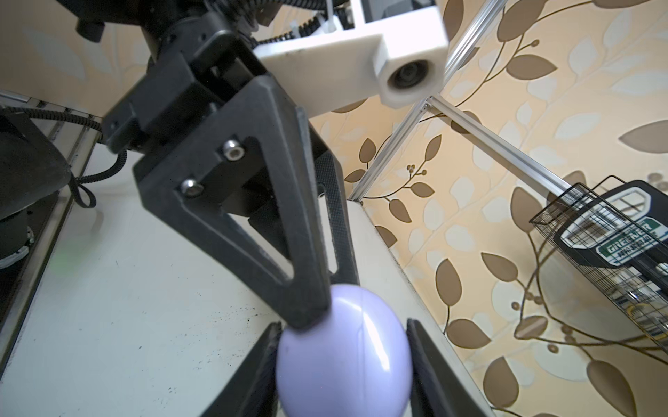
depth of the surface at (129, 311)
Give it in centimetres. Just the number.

28.3

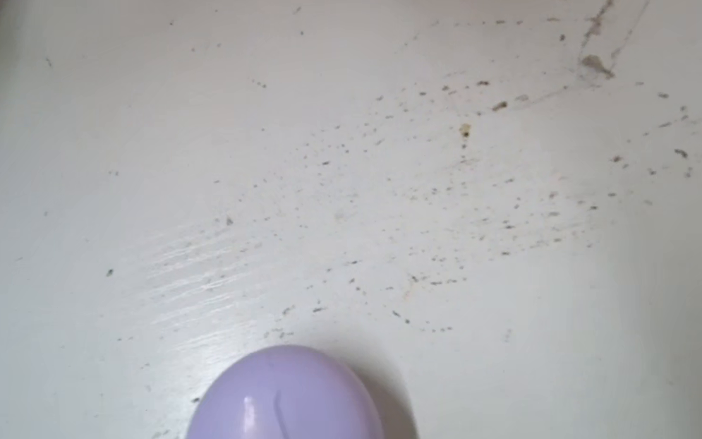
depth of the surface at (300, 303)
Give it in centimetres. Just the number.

13.9

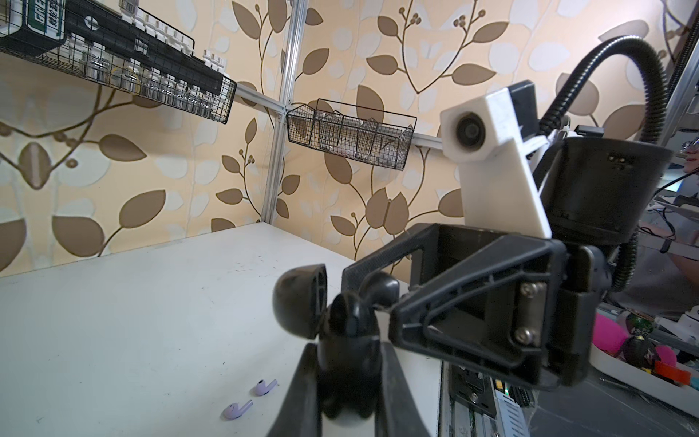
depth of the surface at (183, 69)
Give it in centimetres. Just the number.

44.0

